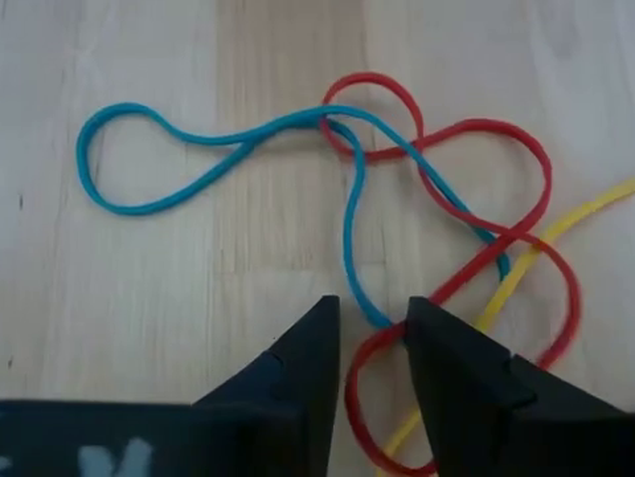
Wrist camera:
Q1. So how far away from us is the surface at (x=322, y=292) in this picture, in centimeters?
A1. Around 10.5 cm

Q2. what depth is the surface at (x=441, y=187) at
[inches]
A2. Around 4.1 in

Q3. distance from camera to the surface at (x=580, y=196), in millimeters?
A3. Around 103 mm

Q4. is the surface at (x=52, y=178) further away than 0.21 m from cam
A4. No

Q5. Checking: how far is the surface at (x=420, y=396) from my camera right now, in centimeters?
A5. Around 9.4 cm

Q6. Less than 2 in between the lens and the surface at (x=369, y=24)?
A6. No

